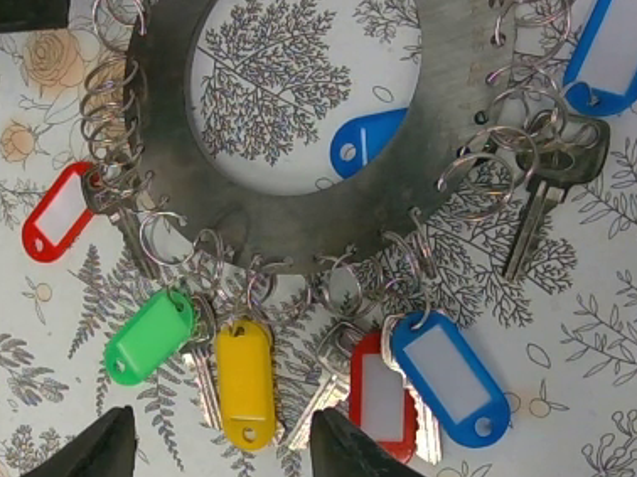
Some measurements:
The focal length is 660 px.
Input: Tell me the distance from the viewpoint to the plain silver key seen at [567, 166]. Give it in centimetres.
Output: 19.9
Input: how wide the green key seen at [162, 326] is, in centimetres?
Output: 2.2
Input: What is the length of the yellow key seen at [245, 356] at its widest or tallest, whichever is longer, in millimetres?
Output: 49
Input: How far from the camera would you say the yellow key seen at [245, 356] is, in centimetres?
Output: 24.3
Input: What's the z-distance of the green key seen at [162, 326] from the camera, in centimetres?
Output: 25.8
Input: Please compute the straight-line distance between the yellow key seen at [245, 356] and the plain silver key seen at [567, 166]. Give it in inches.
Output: 4.8
